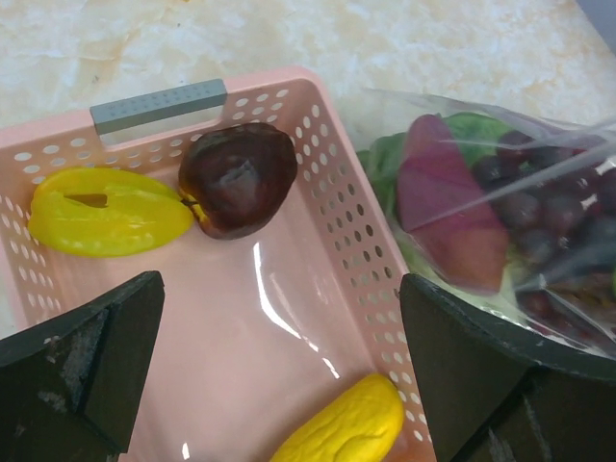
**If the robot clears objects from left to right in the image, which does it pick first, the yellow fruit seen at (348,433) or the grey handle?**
The grey handle.

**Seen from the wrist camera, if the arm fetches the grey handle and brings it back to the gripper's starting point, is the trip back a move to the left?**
No.

